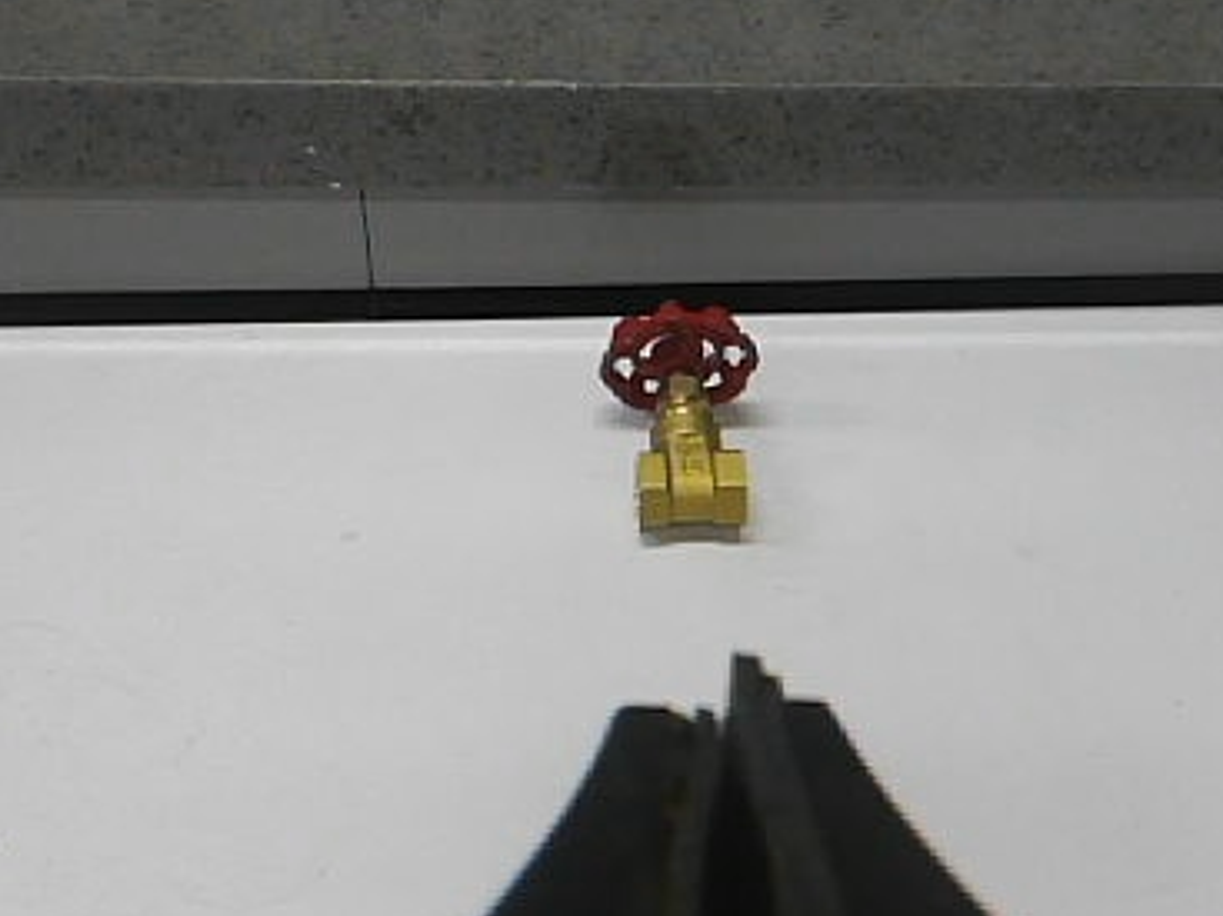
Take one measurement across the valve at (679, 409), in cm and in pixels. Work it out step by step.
Actual span: about 7.2 cm
Edge pixels: (679, 308), (679, 524)
Apparent span = 524 - 308 = 216 px
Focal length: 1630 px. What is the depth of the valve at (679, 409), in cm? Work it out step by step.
Distance = focal length * actual span / apparent span = 1630 * 7.2 / 216 = 54.3 cm
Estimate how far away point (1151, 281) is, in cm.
62.5
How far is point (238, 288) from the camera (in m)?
0.594
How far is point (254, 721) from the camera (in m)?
0.446
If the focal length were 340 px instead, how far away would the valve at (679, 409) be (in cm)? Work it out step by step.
Distance = focal length * actual span / apparent span = 340 * 7.2 / 216 = 11.3 cm
